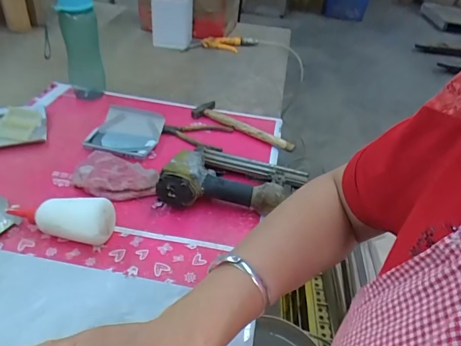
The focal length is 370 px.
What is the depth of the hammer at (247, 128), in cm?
81.7
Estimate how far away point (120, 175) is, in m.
0.627
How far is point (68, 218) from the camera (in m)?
0.503
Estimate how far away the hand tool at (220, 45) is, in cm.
123.6
